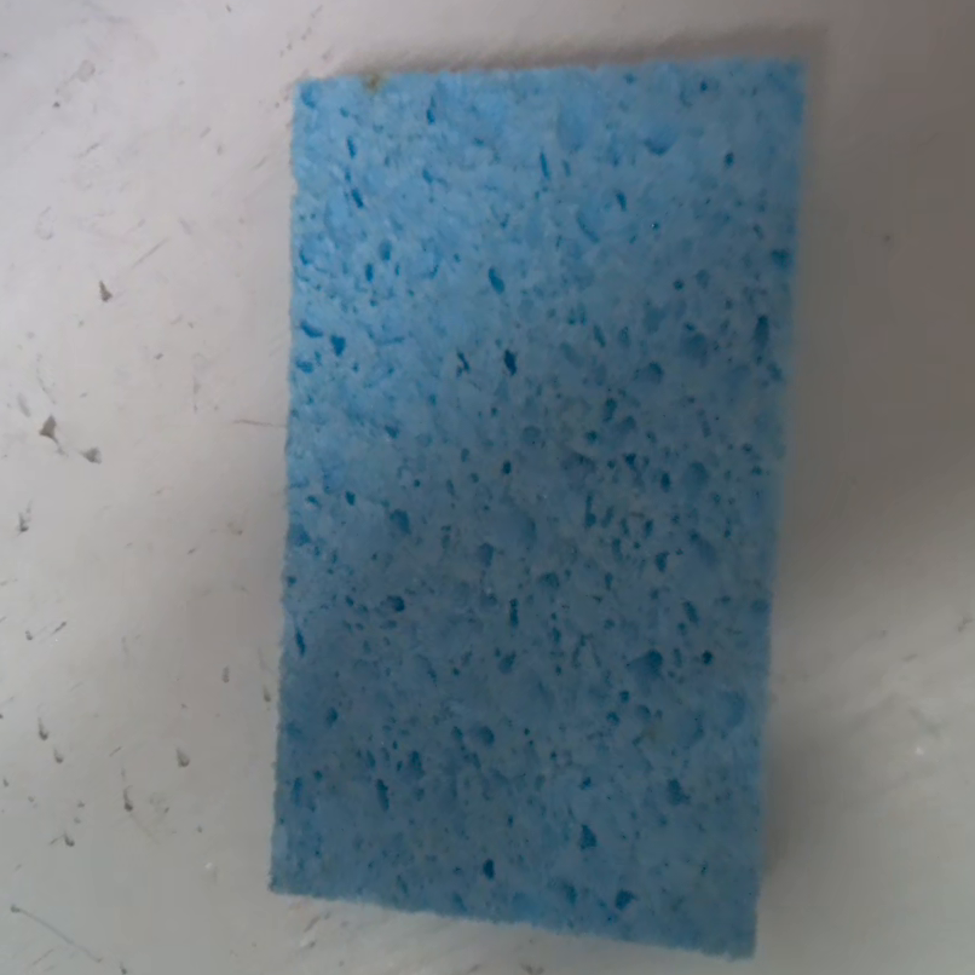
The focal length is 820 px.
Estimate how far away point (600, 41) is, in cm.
12.8
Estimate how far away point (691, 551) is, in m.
0.114
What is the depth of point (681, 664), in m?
0.115
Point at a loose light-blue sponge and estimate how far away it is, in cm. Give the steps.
Location: (535, 503)
Edges: (288, 481), (781, 509)
Apparent span = √((781 - 288)² + (509 - 481)²) = 494 px
True span ≈ 7.3 cm
Depth = focal length × true span / apparent span = 820 × 7.3 / 494 = 12.1 cm
